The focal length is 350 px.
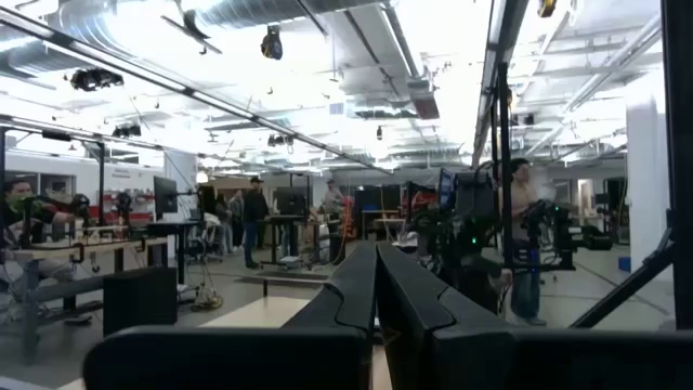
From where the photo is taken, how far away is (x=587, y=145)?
4.561 metres

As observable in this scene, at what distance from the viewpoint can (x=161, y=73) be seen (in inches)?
157.52

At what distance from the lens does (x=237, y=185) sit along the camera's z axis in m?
5.008

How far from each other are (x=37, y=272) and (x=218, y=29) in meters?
2.439

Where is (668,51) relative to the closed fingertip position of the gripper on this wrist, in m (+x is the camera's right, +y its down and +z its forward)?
(0.559, -0.280, 0.510)

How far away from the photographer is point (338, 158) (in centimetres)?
528.7

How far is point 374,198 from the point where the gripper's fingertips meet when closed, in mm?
4637

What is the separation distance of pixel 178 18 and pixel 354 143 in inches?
116.31

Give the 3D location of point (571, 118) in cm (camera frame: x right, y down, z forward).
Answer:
(299.0, -106.9, 467.9)

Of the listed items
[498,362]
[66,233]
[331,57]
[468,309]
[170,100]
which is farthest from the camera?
[170,100]

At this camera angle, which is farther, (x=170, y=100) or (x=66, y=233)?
(x=170, y=100)

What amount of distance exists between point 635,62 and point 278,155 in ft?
14.871

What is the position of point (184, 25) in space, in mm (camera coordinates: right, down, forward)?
(-1299, -1365, 2749)

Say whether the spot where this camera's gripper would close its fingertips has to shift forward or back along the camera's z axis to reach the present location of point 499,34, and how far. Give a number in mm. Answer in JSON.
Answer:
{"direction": "forward", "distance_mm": 2558}

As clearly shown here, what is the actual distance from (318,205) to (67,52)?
3.226 meters

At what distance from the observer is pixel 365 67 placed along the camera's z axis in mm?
4129

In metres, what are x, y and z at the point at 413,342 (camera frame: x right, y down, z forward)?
(0.013, 0.028, 0.068)

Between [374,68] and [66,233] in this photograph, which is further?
[374,68]

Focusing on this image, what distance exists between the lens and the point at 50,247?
2.769 m

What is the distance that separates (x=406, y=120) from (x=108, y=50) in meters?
3.634

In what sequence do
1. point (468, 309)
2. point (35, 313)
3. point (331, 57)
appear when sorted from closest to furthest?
point (468, 309), point (35, 313), point (331, 57)

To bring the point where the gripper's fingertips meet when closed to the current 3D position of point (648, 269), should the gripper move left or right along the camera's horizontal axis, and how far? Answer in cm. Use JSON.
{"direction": "right", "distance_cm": 53.3}

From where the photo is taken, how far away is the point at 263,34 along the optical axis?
3.402 metres

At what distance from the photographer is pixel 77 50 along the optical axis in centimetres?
321.8

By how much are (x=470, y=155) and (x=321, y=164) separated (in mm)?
2234

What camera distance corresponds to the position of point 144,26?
278.0 centimetres

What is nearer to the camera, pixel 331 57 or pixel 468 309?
pixel 468 309
